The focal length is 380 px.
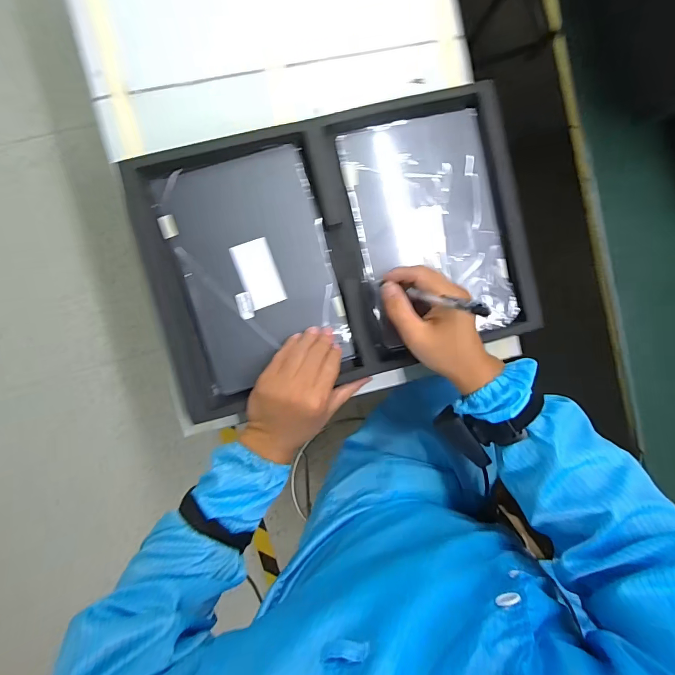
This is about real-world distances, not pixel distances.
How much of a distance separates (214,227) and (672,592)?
1.730 feet

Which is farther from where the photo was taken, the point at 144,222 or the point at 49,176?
the point at 49,176

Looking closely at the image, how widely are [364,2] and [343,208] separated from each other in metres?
0.292

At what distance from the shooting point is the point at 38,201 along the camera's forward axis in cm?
100.7

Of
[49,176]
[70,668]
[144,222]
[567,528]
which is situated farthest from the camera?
[49,176]

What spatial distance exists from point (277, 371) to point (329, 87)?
34.2 cm

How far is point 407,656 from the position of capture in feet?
0.786

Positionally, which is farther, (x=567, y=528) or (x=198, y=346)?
(x=198, y=346)

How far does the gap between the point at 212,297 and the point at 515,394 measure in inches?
13.26

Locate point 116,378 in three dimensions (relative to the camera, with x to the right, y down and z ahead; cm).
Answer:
(-59.9, 11.0, 104.2)

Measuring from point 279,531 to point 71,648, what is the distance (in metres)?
0.821

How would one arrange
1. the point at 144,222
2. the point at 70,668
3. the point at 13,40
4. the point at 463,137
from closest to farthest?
the point at 70,668 → the point at 144,222 → the point at 463,137 → the point at 13,40

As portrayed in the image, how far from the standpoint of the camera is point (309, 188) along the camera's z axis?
443 mm

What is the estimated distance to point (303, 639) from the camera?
0.849 ft

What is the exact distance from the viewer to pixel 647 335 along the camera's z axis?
41.6 cm

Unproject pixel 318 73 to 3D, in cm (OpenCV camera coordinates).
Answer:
(-2.3, -31.3, 45.5)

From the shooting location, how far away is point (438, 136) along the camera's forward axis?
0.465 meters

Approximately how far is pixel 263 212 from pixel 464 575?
420 millimetres

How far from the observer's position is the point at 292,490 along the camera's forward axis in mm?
1065

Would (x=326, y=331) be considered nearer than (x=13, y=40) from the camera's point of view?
Yes

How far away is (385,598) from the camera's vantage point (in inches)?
11.35

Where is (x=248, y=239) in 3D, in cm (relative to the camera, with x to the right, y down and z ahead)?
(-10.3, -11.3, 44.4)

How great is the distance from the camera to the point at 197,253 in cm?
43.6
